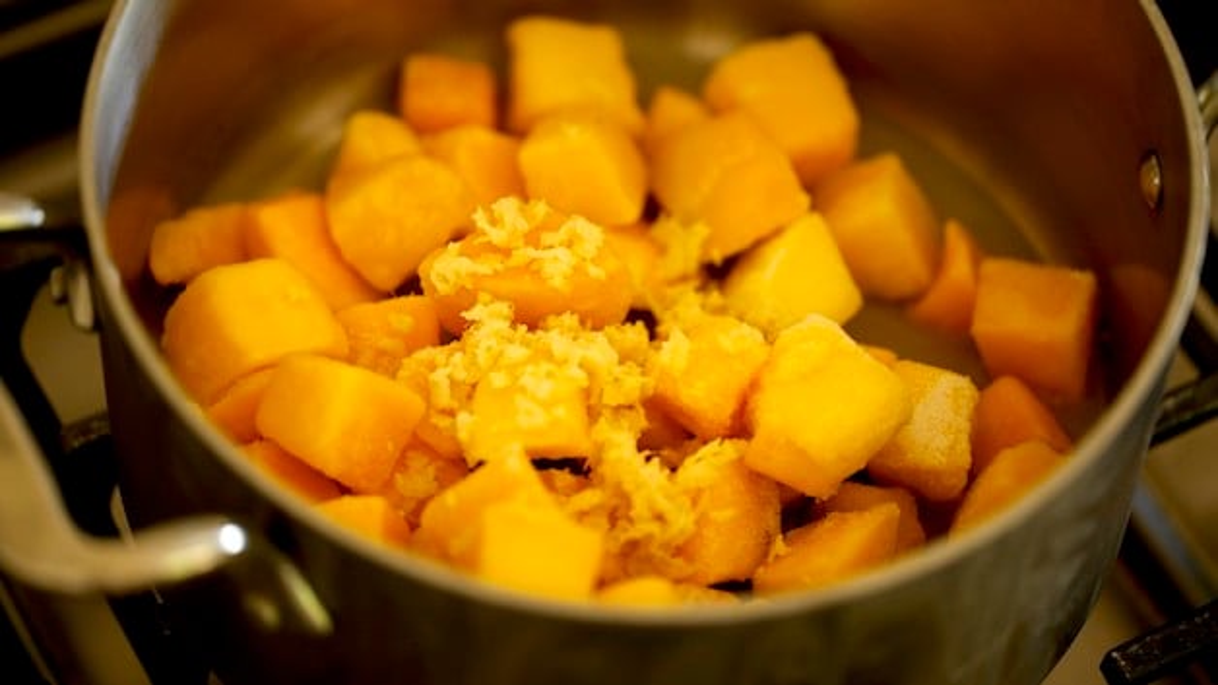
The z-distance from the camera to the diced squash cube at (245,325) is 0.400m.
